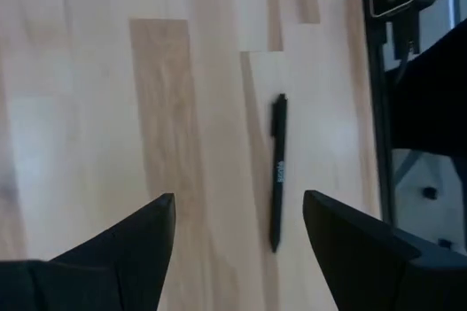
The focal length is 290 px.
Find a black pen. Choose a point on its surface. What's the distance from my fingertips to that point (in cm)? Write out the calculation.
Where the fingertips would meet: at (238, 205), depth ≈ 11.0 cm
Black pen: at (281, 104), depth ≈ 25.2 cm
Forward = object depth − fingertip depth = 25.2 − 11.0 = 14.2 cm
Right of the fingertips ≈ 5.1 cm
Down from the fingertips ≈ -6.4 cm
Distance = √(forward² + right² + down²) = √(14.2² + 5.1² + (-6.4)²) = 16.4 cm
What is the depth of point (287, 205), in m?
0.261
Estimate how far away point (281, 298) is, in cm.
25.9
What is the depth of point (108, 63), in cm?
21.3
